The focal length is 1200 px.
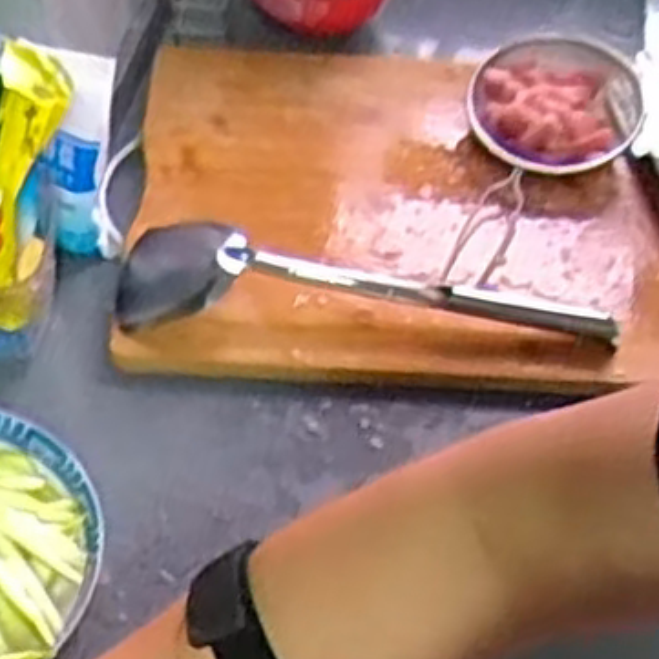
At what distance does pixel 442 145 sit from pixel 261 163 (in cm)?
14.0

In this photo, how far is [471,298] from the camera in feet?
2.705

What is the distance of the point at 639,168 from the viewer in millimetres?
926

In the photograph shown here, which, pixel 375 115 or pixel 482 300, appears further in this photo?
pixel 375 115

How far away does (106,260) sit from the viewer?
85.7 cm

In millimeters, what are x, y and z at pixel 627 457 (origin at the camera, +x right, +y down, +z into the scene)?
(87, 38, 353)

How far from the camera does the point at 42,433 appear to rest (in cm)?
72.4

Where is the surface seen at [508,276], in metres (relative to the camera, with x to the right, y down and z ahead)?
(0.124, -0.036, 0.844)

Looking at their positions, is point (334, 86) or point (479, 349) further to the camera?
point (334, 86)

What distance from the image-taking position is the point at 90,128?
0.796 m

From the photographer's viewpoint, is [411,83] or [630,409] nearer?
[630,409]

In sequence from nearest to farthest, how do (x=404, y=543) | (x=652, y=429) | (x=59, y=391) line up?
(x=652, y=429)
(x=404, y=543)
(x=59, y=391)

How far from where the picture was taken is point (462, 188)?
90.2 centimetres

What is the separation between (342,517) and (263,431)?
15.35 inches

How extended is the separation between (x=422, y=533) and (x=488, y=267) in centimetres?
47.4

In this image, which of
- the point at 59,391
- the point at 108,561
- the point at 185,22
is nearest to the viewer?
the point at 108,561

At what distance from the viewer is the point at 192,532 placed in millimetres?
743

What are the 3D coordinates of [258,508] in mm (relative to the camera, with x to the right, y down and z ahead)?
(-46, 115, 770)

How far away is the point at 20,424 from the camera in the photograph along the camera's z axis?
2.386 ft

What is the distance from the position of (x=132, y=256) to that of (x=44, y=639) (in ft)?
1.068

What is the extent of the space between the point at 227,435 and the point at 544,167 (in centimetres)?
31.9

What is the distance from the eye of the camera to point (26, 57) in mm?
747

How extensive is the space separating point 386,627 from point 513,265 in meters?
0.486
